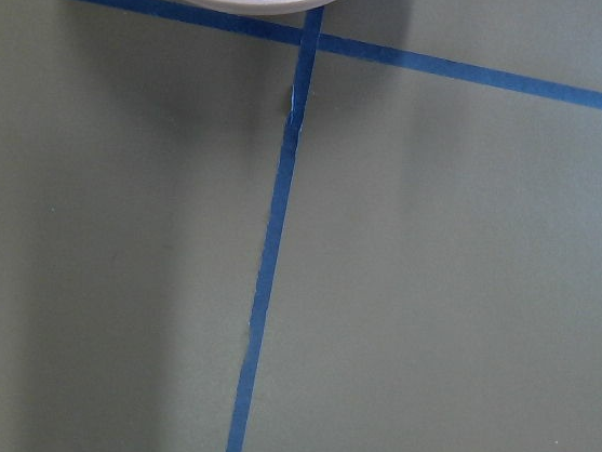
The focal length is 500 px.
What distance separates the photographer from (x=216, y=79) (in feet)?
0.973

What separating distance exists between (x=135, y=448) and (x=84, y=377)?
0.182 ft

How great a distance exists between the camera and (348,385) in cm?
32.4

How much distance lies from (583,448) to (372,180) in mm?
236

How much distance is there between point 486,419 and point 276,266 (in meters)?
0.175

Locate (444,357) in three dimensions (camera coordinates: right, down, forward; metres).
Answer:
(0.094, 0.086, 0.328)

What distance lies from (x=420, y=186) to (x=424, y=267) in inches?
2.04

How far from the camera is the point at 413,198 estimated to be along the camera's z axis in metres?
0.314

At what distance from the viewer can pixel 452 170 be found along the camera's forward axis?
0.314 metres

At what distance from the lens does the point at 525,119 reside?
315 mm

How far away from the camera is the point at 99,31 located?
289 millimetres

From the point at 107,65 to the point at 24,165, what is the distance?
7.7cm

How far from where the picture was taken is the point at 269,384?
1.050 ft

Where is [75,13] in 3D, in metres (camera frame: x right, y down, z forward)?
(-0.130, -0.123, 0.286)

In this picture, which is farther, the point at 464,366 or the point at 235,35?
the point at 464,366

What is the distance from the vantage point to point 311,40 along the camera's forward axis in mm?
299

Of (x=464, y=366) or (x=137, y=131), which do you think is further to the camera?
(x=464, y=366)

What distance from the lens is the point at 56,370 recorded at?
0.308 m

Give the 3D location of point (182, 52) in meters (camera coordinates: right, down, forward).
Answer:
(-0.070, -0.102, 0.294)

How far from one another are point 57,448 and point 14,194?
0.160 metres
